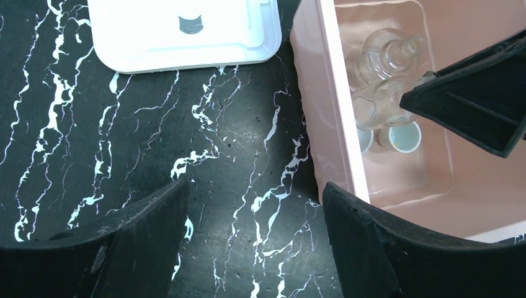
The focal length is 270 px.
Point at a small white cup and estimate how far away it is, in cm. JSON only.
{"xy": [399, 138], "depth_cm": 34.7}
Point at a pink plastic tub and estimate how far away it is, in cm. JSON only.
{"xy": [448, 186], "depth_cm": 34.3}
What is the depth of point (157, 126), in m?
0.321
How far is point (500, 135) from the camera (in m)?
0.173
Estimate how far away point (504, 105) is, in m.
0.167
